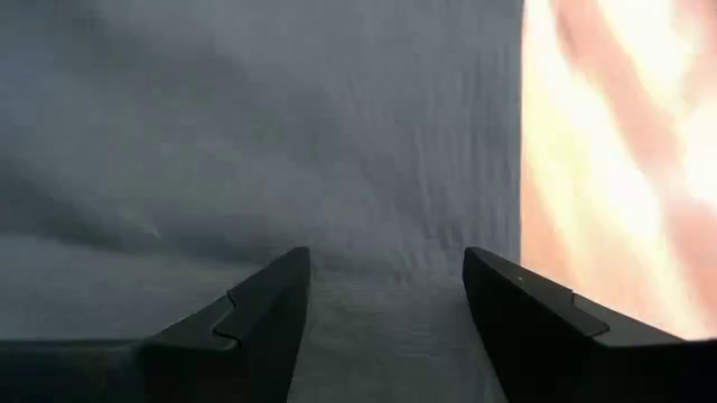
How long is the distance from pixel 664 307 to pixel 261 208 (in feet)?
0.60

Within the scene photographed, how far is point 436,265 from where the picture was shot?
16.1 centimetres

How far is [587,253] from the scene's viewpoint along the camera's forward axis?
0.16 metres

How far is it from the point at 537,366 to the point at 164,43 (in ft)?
0.55

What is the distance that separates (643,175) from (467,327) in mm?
122

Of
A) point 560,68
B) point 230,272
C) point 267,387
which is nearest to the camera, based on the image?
point 267,387

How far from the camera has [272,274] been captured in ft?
0.27

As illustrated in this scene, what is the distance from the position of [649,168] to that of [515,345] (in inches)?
6.35

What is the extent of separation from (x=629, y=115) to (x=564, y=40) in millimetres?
52

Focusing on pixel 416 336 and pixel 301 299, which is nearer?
pixel 301 299

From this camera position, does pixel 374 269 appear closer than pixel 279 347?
No

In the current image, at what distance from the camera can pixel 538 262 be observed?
153 millimetres

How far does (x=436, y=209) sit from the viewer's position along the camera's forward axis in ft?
0.54

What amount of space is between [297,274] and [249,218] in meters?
0.06

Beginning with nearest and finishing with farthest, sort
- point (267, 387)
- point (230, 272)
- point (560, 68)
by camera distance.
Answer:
point (267, 387) < point (230, 272) < point (560, 68)

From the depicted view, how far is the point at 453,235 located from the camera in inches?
6.43

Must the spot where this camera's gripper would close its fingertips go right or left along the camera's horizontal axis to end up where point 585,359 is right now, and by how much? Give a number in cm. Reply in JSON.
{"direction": "right", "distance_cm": 2.6}

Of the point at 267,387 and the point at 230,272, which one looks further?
the point at 230,272

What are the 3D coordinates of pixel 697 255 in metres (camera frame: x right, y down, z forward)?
(0.164, 0.026, 0.174)

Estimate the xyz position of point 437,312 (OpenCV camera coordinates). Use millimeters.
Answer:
(34, 47, 154)

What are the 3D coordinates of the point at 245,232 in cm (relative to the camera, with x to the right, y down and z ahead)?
(-4.1, 1.1, 13.2)

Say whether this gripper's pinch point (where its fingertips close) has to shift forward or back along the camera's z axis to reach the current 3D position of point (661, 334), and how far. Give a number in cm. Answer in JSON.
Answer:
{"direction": "back", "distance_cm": 4.9}

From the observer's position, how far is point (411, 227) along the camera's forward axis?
162 millimetres

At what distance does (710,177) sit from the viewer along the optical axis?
0.19 m

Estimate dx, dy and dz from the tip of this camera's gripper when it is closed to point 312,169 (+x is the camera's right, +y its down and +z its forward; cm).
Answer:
(-2.9, -3.2, 3.4)

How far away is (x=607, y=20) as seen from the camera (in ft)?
0.67

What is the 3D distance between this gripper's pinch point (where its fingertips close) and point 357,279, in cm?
4.9
